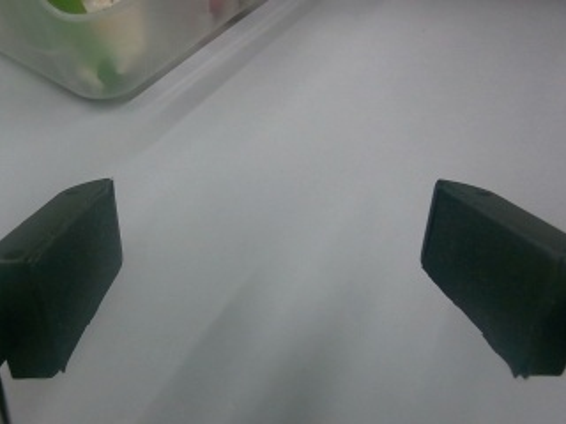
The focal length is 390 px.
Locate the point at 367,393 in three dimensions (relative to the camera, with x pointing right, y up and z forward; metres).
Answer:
(0.027, -0.059, 0.126)

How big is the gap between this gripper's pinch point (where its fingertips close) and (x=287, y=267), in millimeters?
50

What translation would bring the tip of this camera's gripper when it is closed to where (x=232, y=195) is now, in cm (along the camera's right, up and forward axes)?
(-1.7, 0.3, 6.0)

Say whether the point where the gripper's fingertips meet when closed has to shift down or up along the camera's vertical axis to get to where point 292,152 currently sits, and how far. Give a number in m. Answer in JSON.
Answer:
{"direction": "up", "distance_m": 0.024}

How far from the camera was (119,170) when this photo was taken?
17.0 centimetres

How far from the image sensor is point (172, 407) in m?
0.117

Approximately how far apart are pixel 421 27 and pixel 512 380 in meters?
0.226

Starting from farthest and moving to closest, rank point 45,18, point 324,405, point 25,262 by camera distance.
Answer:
point 45,18 → point 324,405 → point 25,262

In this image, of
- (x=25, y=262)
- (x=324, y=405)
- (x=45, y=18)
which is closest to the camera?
(x=25, y=262)

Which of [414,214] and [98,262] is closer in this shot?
[98,262]

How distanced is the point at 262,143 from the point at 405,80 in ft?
0.331

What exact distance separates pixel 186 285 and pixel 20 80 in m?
0.160

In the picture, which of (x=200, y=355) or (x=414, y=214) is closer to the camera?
(x=200, y=355)

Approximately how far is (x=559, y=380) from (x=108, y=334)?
151 millimetres

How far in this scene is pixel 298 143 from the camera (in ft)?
0.624

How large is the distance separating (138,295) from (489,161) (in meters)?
0.173

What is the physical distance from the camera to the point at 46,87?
198 mm

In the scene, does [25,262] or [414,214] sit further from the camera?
[414,214]

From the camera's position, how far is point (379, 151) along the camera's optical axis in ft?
0.633

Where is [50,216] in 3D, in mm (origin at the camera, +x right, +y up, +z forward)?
(-49, -1, 76)

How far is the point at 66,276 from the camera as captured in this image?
0.071 m

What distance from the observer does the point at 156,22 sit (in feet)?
0.590

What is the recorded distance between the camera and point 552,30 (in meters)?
0.279

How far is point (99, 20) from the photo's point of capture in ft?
0.511

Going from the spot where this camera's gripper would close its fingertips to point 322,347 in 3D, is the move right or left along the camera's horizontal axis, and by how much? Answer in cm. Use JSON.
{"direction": "right", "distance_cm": 1.9}

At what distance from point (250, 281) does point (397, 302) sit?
5.5cm

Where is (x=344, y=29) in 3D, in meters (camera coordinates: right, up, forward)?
(0.040, 0.121, 0.259)
